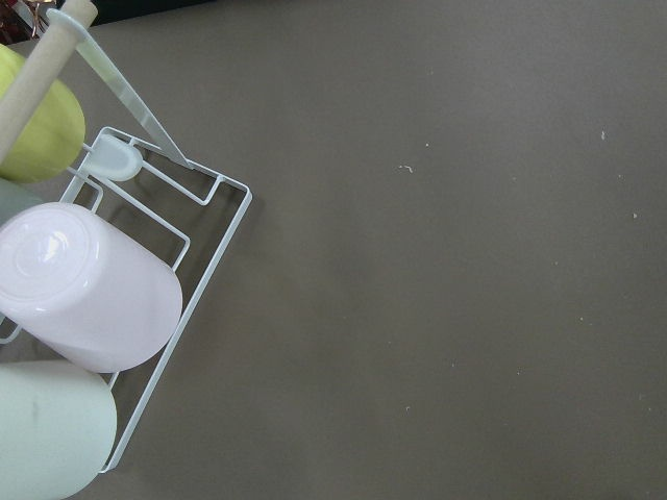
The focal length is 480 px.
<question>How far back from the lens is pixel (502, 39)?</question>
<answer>42.1 centimeters</answer>
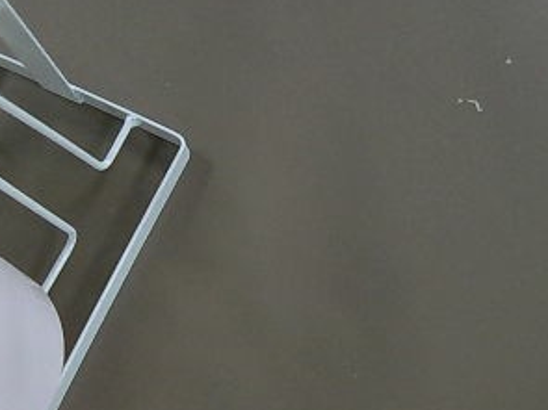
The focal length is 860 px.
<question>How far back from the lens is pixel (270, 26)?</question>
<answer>39.8 centimeters</answer>
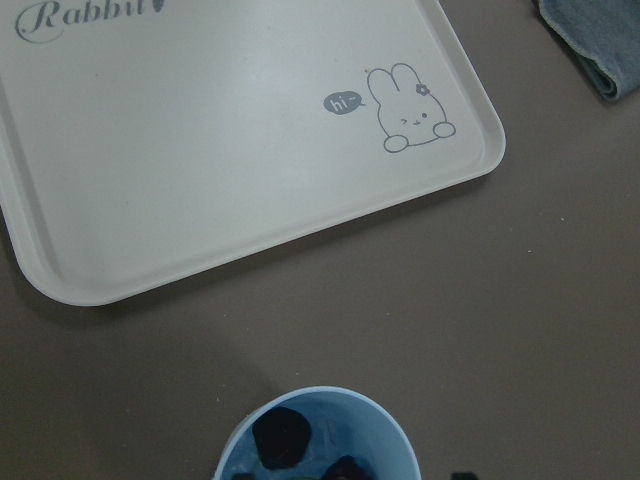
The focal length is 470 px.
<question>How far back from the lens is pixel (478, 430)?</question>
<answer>27.2 centimeters</answer>
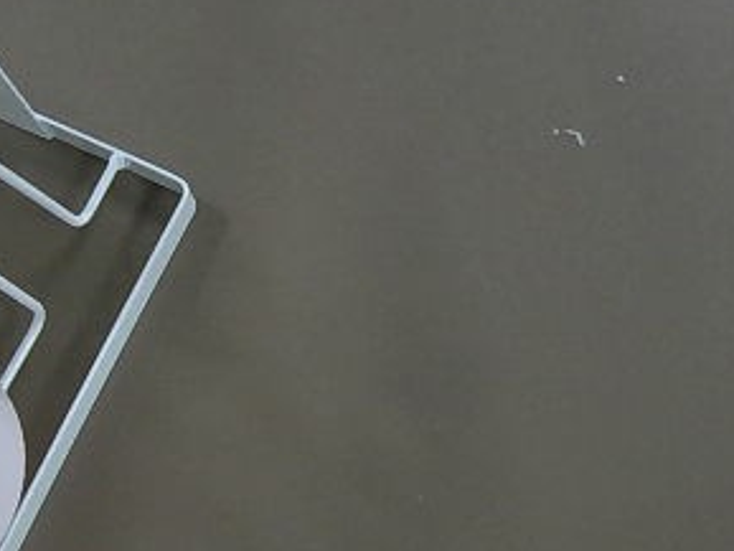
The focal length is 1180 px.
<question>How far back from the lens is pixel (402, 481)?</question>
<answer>36.6 centimeters</answer>
